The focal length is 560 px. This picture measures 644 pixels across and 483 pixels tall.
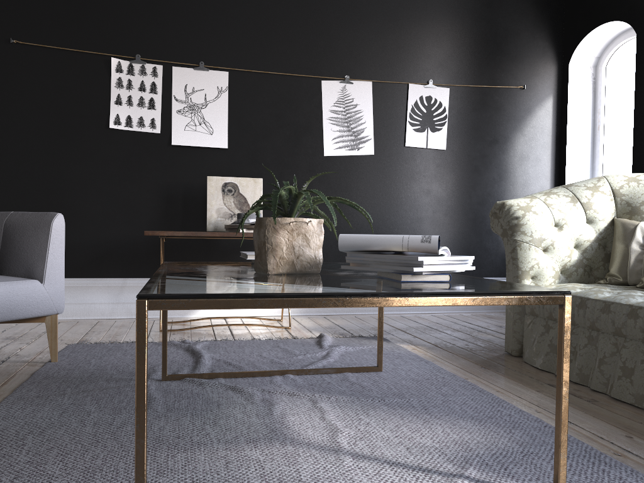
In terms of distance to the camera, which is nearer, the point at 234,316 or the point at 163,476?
the point at 163,476

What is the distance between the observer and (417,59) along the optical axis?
509cm

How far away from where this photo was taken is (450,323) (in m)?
4.56

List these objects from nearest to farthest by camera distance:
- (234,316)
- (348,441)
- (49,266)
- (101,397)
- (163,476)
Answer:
(163,476) < (348,441) < (101,397) < (49,266) < (234,316)

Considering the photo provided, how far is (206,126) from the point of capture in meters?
4.66

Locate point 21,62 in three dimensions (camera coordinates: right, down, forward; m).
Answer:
(-2.33, -1.47, 4.32)

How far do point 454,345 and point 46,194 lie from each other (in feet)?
10.8

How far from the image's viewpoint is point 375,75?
4997mm

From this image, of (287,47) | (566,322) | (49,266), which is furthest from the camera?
(287,47)

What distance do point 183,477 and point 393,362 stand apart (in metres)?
1.69

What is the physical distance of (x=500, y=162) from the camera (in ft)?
17.5

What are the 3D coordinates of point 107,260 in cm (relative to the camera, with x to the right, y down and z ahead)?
(-174, 6, 452)

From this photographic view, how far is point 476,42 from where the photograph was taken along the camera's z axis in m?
5.22

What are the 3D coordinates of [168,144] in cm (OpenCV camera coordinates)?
(-127, -89, 460)

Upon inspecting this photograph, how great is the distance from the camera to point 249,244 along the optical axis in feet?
15.7

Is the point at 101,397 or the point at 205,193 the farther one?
the point at 205,193

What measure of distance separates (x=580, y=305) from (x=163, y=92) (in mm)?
3526

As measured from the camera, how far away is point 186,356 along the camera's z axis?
3133 mm

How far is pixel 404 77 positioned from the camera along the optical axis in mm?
5065

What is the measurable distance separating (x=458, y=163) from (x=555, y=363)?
2.70 metres

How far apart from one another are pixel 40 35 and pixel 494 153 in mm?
4016

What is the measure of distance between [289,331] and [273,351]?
0.72 meters

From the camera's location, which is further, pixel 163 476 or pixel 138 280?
pixel 138 280
